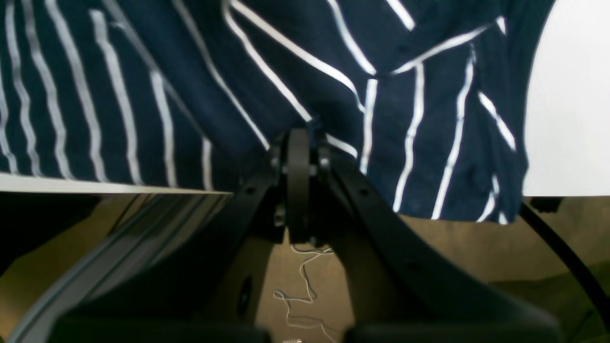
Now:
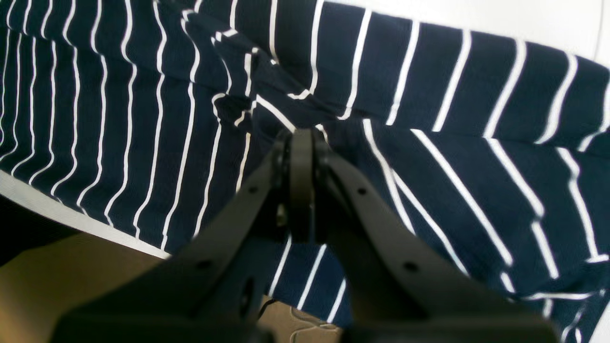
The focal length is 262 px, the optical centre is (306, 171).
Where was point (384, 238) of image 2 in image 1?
on the gripper
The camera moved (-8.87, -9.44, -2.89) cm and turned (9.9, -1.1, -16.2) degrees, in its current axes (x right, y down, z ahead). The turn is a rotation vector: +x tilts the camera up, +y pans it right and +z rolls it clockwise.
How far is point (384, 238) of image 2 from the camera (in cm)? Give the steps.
Match in image 1: it moves with the camera, so can't triangulate
Depth ≈ 6.4 cm
